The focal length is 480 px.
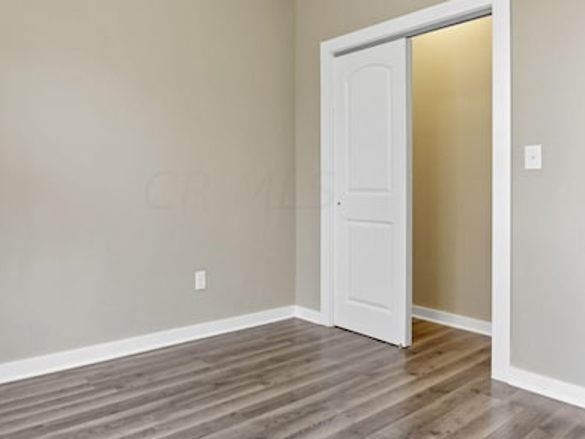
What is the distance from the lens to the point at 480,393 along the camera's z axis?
8.53 feet

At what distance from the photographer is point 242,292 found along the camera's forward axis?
3601 millimetres

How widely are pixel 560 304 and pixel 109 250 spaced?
2.43 metres

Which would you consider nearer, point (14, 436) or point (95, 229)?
point (14, 436)

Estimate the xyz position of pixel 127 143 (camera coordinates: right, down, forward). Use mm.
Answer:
(-1025, -470, 2870)

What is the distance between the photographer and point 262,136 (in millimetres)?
3654

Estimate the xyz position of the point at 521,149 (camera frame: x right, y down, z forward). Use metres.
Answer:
(1.16, -0.37, 2.62)

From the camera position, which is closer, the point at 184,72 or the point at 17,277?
the point at 17,277

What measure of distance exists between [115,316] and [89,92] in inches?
53.3

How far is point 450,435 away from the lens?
215cm

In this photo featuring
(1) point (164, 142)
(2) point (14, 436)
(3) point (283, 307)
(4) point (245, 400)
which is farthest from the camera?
(3) point (283, 307)

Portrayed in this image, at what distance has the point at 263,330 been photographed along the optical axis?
11.8ft

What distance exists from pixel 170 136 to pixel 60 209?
85 centimetres

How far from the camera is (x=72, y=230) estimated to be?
2.67 m

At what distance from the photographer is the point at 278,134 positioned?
3772 millimetres

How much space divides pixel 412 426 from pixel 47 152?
2.27m

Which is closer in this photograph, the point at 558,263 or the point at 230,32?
the point at 558,263

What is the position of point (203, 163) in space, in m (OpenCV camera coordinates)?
(-0.62, -0.39, 3.28)

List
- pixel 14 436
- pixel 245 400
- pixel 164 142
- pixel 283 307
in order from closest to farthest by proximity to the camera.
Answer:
pixel 14 436
pixel 245 400
pixel 164 142
pixel 283 307

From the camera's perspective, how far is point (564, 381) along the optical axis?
254 centimetres

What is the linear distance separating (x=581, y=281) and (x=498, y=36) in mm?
1303

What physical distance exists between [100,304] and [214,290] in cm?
84

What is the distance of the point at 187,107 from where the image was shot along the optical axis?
3165 millimetres
